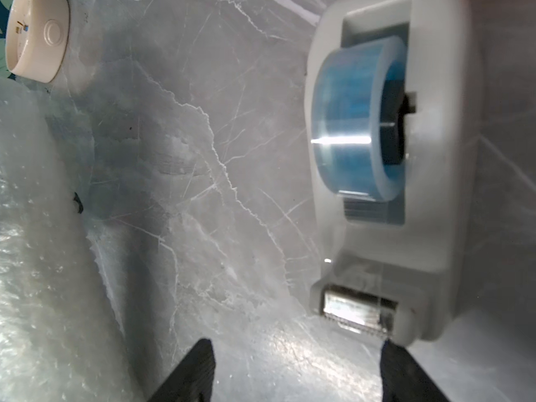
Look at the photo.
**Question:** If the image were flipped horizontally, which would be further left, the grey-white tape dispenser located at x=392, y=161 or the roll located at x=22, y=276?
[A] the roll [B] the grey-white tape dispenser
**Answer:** [B] the grey-white tape dispenser

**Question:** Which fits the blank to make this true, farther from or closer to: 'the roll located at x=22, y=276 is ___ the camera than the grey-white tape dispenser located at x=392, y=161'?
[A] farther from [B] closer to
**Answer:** [A] farther from

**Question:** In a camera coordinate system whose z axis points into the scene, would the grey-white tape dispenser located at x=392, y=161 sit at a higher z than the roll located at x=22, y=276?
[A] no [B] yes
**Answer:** [A] no

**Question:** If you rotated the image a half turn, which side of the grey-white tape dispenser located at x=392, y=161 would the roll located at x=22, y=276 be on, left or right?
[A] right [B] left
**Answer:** [A] right

